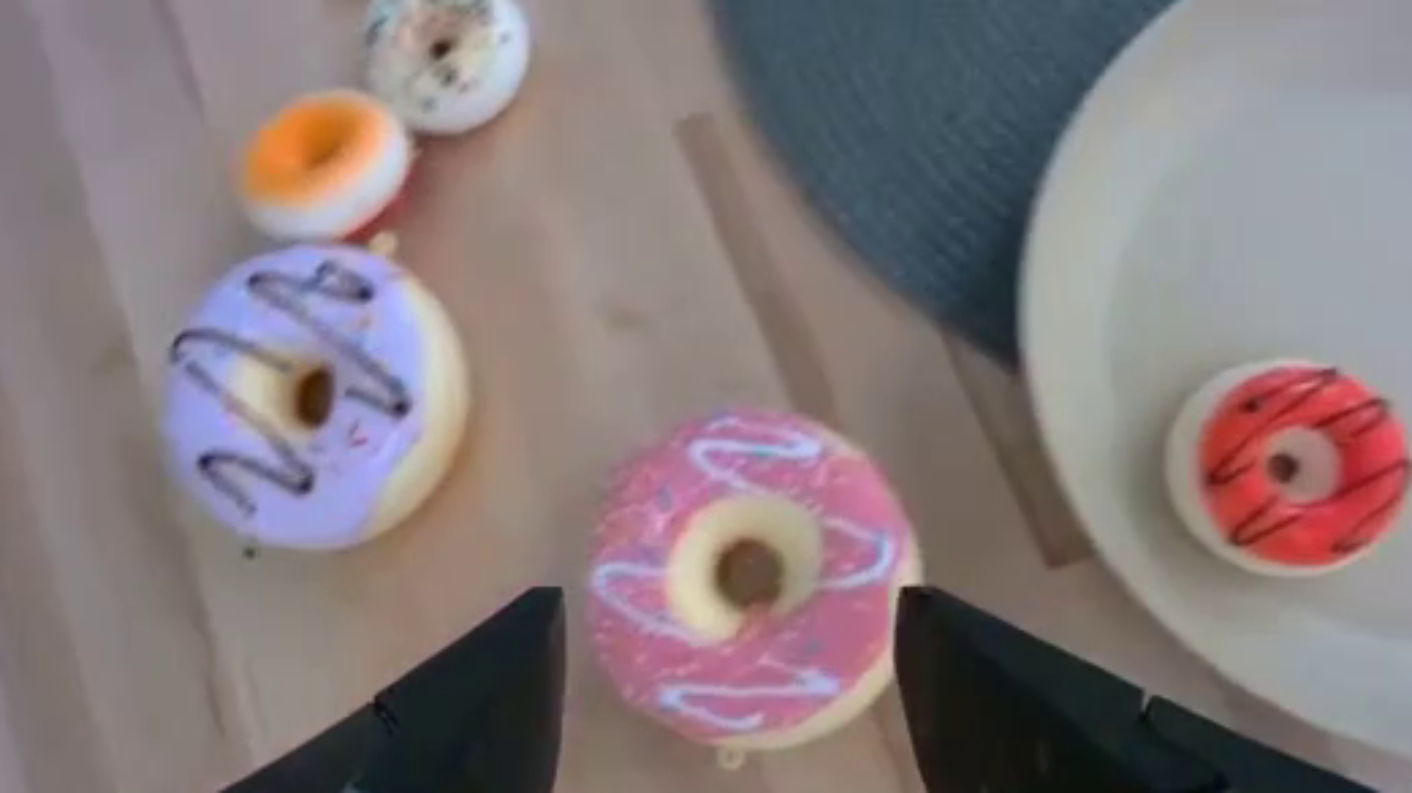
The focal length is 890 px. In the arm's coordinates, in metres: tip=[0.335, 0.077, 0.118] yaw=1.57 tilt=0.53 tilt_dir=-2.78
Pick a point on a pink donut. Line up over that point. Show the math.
Pink donut: at (748, 577)
Going straight down, the gripper lands at: (802, 624)
Offset right in the picture ≈ -0.014 m
Offset up in the picture ≈ 0.011 m
Picture right, in the arm's axes = (cos(yaw), sin(yaw)) = (cos(1.57), sin(1.57)) = (0.001, 1.000)
Picture up, in the arm's axes = (-sin(yaw), cos(yaw)) = (-1.000, 0.001)
Move = offset right · picture right + offset up · picture up = -0.014 · (0.001, 1.000) + 0.011 · (-1.000, 0.001) = (-0.011, -0.014) m
Target = tip + move = (0.335, 0.077) + (-0.011, -0.014) = (0.324, 0.063) m
Distance to move = √((-0.011)² + (-0.014)²) = 0.018 m
Lined up before moving (within 0.02 m)? 0.018 < 0.02, so yes
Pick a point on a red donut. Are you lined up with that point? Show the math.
Red donut: at (1288, 465)
Going straight down, the gripper lands at: (802, 624)
Offset right in the picture ≈ 0.110 m
Offset up in the picture ≈ 0.036 m
Picture right, in the arm's axes = (cos(yaw), sin(yaw)) = (cos(1.57), sin(1.57)) = (0.001, 1.000)
Picture up, in the arm's axes = (-sin(yaw), cos(yaw)) = (-1.000, 0.001)
Move = offset right · picture right + offset up · picture up = 0.110 · (0.001, 1.000) + 0.036 · (-1.000, 0.001) = (-0.036, 0.110) m
Target = tip + move = (0.335, 0.077) + (-0.036, 0.110) = (0.299, 0.187) m
Distance to move = √((-0.036)² + 0.110²) = 0.116 m
Lined up (within 0.02 m)? 0.116 ≥ 0.02, so no
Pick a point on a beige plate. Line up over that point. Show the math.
Beige plate: at (1106, 272)
Going straight down, the gripper lands at: (802, 624)
Offset right in the picture ≈ 0.076 m
Offset up in the picture ≈ 0.086 m
Picture right, in the arm's axes = (cos(yaw), sin(yaw)) = (cos(1.57), sin(1.57)) = (0.001, 1.000)
Picture up, in the arm's axes = (-sin(yaw), cos(yaw)) = (-1.000, 0.001)
Move = offset right · picture right + offset up · picture up = 0.076 · (0.001, 1.000) + 0.086 · (-1.000, 0.001) = (-0.086, 0.076) m
Target = tip + move = (0.335, 0.077) + (-0.086, 0.076) = (0.249, 0.153) m
Distance to move = √((-0.086)² + 0.076²) = 0.115 m
Lined up before moving (within 0.02 m)? 0.115 ≥ 0.02, so no
